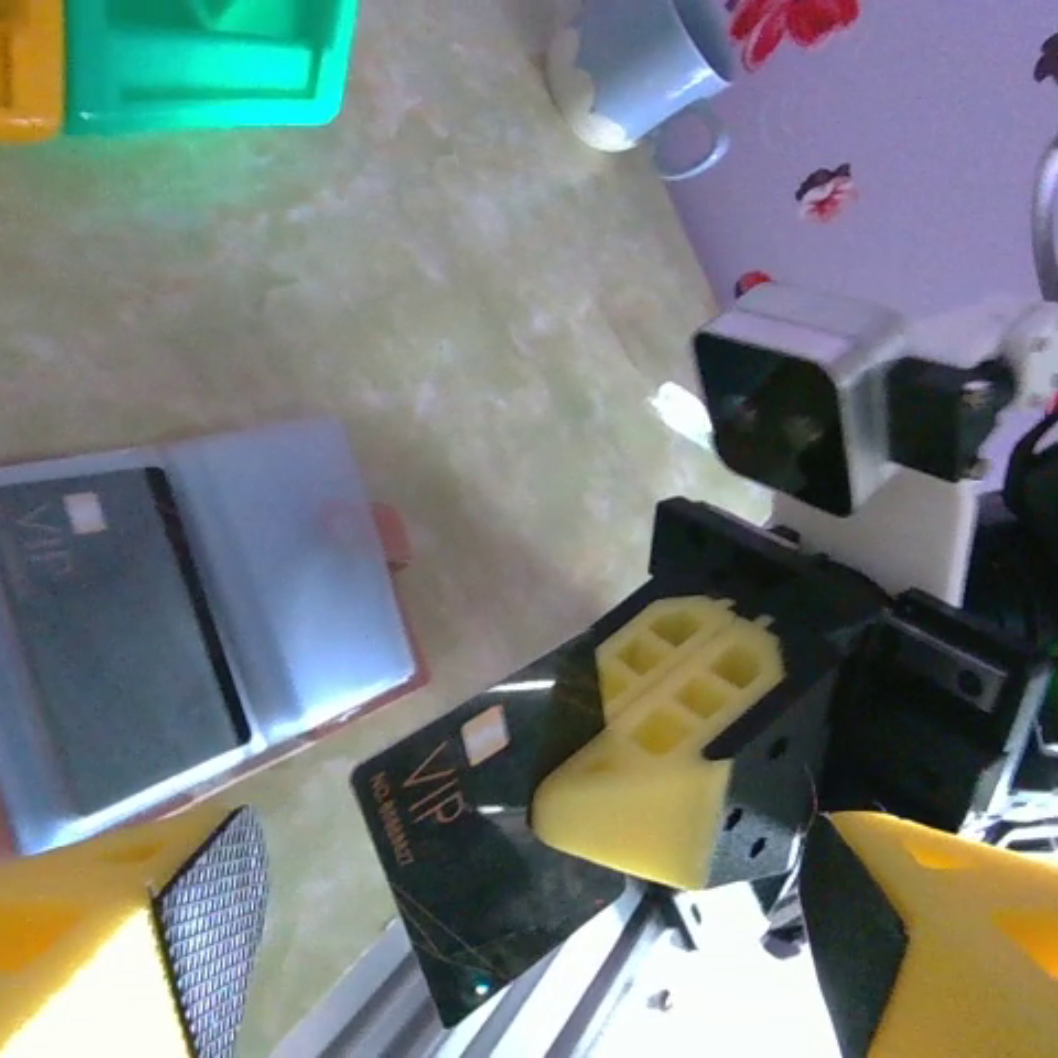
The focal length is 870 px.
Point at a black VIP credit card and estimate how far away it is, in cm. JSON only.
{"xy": [124, 660], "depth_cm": 22.9}
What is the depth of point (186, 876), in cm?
7.9
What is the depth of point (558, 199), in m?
0.521
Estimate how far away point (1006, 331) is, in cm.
17.4
